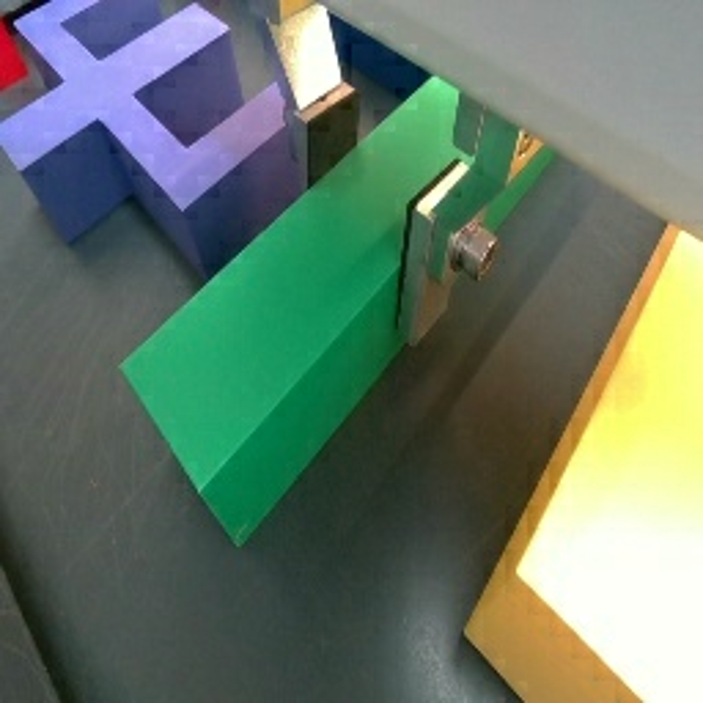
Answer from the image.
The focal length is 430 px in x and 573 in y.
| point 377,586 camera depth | 4.7 inches |
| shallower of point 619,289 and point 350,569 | point 350,569 |
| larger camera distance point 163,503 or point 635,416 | point 163,503 |
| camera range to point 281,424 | 4.3 inches |
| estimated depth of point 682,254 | 3.8 inches |
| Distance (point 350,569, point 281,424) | 1.6 inches |
